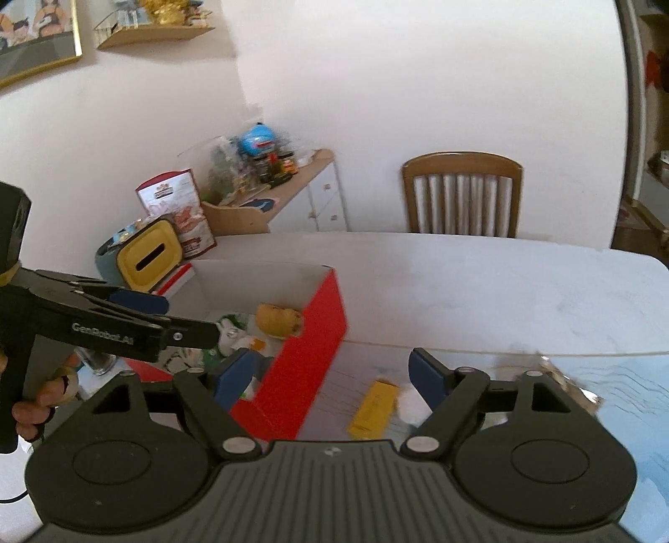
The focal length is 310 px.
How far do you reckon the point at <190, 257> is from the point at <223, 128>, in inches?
~24.4 in
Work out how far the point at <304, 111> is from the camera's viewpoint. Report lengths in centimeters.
That's 113.4 cm.
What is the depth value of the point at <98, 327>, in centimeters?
Depth: 12.2 cm.
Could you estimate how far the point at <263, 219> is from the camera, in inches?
Maybe 30.6 in.
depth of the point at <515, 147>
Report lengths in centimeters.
It's 94.9 cm away.
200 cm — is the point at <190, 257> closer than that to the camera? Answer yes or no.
Yes.
